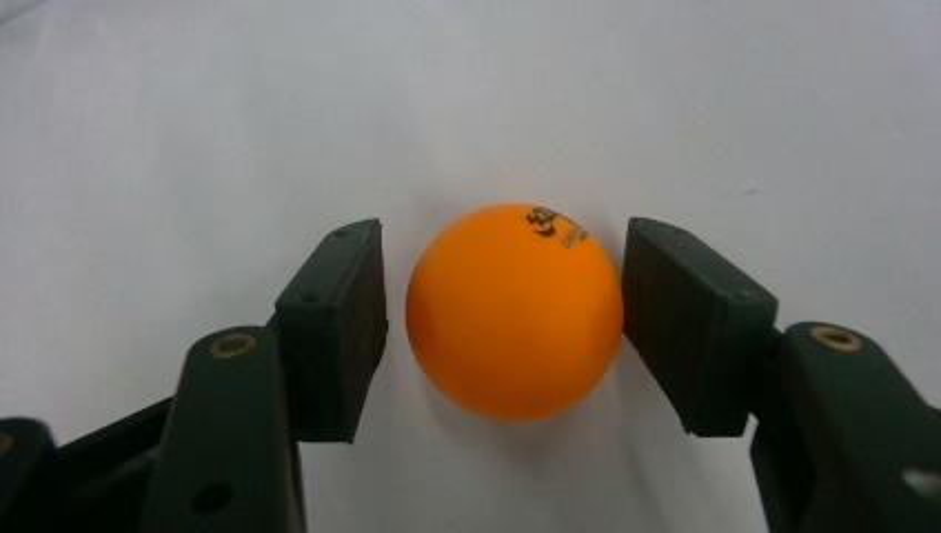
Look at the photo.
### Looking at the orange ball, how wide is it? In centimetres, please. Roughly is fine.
4cm

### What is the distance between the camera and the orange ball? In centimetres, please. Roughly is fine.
8cm

